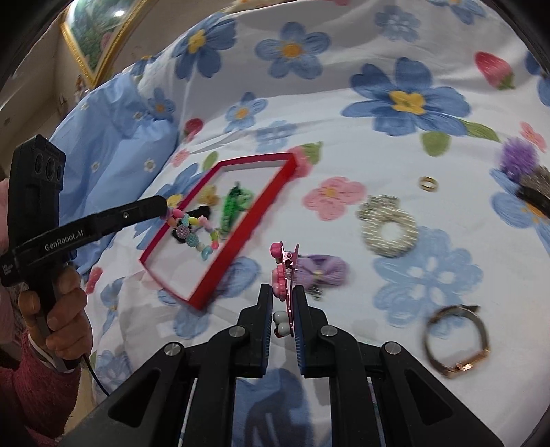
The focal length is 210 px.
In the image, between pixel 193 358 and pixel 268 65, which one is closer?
pixel 193 358

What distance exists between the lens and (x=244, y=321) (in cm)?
8.7

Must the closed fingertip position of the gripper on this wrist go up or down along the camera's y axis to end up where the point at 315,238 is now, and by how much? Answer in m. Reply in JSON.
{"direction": "up", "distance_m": 0.033}

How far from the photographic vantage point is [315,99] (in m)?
0.422

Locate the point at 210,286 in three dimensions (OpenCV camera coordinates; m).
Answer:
(-0.084, 0.062, 0.244)

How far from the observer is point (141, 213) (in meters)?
0.147

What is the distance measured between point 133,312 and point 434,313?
37.7 centimetres

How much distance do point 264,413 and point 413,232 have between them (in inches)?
8.23

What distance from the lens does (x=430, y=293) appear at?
0.470 ft

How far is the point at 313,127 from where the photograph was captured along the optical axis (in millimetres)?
392

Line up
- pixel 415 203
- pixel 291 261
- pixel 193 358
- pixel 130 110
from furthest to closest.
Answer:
pixel 130 110 → pixel 415 203 → pixel 291 261 → pixel 193 358

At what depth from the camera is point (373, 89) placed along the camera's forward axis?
1.158 feet

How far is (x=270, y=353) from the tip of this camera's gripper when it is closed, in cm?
7.7

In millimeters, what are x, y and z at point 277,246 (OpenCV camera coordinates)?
(-1, 7, 135)

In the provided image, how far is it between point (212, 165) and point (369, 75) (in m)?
0.447

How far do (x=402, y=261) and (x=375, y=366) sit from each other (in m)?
0.142

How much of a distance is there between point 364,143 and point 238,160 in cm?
26.0

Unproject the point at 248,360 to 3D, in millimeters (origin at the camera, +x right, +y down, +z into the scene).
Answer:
(-11, 46, 67)

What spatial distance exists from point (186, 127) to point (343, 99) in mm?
562

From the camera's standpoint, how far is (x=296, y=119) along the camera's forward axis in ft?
1.404

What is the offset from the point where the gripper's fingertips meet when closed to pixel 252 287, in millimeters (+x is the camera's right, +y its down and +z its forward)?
(-30, 20, 95)

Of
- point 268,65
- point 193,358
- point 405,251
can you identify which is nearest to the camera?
point 193,358

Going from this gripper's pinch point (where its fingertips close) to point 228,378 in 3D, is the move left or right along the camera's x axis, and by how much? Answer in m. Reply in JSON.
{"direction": "left", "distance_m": 0.017}

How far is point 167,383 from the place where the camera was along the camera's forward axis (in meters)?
0.047

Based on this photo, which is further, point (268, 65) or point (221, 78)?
point (221, 78)

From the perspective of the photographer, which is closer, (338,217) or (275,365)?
(275,365)

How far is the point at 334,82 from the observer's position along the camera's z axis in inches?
15.27
